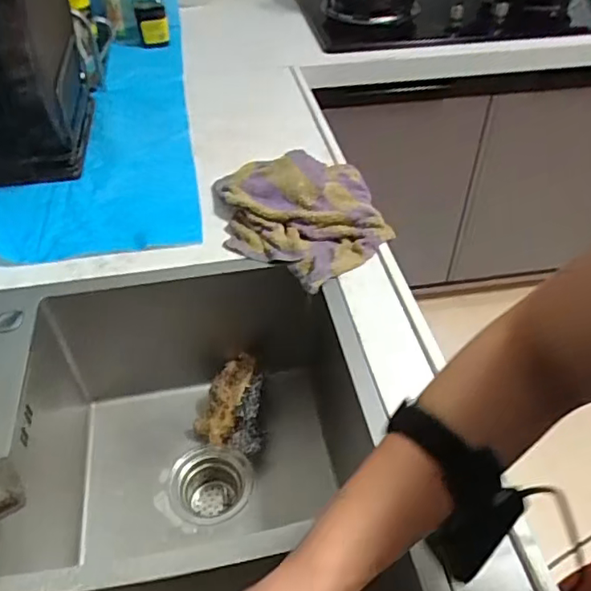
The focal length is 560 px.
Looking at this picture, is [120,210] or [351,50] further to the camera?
[351,50]

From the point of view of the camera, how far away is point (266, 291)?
0.74 metres

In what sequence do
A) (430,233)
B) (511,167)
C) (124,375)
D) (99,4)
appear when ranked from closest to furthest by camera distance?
(124,375) < (99,4) < (511,167) < (430,233)

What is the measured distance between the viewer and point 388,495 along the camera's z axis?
1.056 ft

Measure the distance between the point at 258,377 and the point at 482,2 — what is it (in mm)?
1124

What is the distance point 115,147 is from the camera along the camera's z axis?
906mm

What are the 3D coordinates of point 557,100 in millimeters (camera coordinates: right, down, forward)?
(621, -461, 1323)

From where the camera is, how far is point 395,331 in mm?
703

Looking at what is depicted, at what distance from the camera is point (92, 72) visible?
1.04 metres

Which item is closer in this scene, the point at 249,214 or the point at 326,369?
the point at 249,214

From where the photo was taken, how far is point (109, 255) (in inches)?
28.39

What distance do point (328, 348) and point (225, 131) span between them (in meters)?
0.39

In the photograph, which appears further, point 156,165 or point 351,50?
point 351,50

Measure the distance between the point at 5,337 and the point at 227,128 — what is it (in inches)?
18.73

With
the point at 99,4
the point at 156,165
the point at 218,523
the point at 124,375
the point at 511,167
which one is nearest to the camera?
the point at 218,523

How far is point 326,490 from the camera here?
733 millimetres

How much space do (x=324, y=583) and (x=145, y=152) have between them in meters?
0.77

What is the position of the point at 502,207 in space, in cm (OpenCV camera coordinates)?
(57.0, -24.3, 154.4)

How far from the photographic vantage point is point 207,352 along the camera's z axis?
2.640 ft

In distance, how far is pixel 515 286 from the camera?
1.74m

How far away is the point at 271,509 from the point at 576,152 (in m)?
1.22

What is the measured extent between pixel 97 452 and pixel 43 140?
0.44 meters

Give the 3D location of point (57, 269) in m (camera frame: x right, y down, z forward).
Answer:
(-0.302, -0.033, 0.707)
